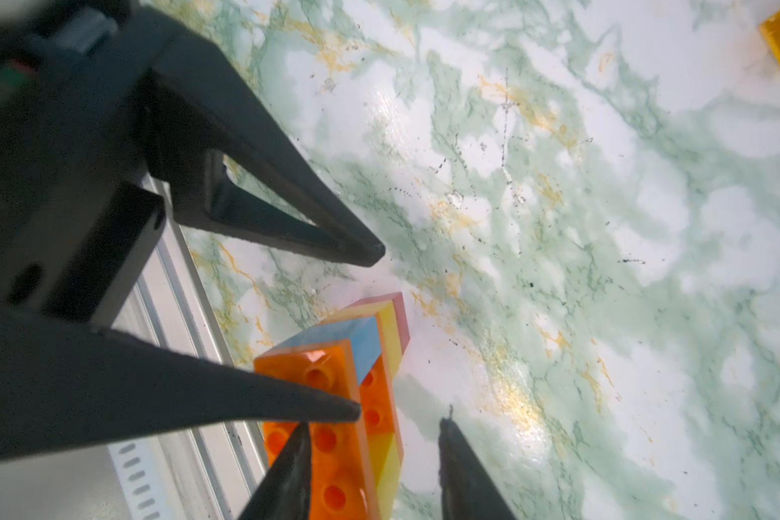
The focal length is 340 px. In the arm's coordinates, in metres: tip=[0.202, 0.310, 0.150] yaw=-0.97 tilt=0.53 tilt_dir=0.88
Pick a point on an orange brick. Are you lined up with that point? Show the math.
Orange brick: pixel (339, 476)
Where the gripper would land: (405, 342)
Gap right in the image ≈ -0.013 m
Gap up in the image ≈ -0.013 m
Image right, in the arm's axes = (cos(yaw), sin(yaw)) = (cos(-0.97), sin(-0.97)) = (0.565, -0.825)
Image up, in the arm's axes = (-sin(yaw), cos(yaw)) = (0.825, 0.565)
Move = gap right × image right + gap up × image up = -0.013 × (0.565, -0.825) + (-0.013) × (0.825, 0.565) = (-0.018, 0.003) m
Goal = tip + move = (0.202, 0.310) + (-0.018, 0.003) = (0.184, 0.313) m
Length of the move = √((-0.018)² + 0.003²) = 0.018 m
Lined up (within 0.02 m)? 0.018 < 0.02, so yes
